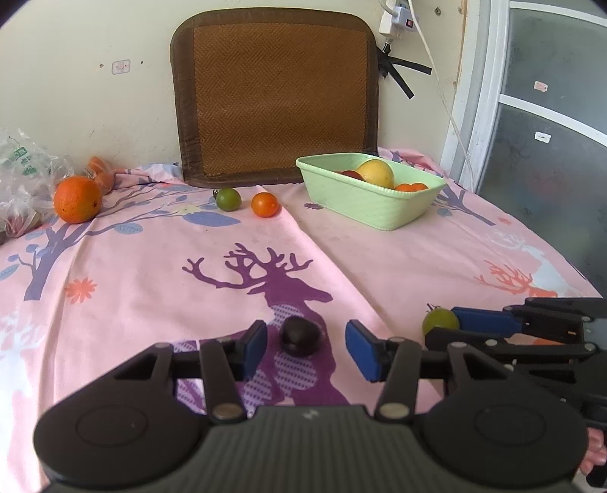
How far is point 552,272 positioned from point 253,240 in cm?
39.7

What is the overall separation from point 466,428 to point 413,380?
0.025 m

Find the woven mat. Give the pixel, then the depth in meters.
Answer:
(277,99), 0.438 meters

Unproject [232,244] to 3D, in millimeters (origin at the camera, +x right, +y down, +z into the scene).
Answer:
(-74, -15, 260)

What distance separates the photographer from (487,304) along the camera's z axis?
22.3 cm

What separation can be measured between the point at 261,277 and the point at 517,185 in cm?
61.5

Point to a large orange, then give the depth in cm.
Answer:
[77, 204], 25.0 cm

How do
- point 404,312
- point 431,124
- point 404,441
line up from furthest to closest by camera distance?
1. point 431,124
2. point 404,312
3. point 404,441

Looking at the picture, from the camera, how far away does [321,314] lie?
0.644ft

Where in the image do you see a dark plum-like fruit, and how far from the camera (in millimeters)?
(301, 336), 155 millimeters

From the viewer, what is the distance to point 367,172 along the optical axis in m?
0.333

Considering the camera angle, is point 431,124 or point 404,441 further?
point 431,124

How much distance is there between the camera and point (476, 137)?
1.865ft

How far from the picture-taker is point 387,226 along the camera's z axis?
312 millimetres

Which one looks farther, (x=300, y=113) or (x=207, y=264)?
(x=300, y=113)

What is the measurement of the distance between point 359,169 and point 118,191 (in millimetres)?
381

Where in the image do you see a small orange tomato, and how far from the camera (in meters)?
[264,205], 0.304 meters

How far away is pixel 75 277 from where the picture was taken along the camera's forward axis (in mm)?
188

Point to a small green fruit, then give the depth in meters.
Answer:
(228,199), 0.312 meters

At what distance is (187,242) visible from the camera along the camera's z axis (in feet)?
0.841

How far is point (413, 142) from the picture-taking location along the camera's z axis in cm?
61.8

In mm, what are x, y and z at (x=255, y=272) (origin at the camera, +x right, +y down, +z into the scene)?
(-45, 10, 227)
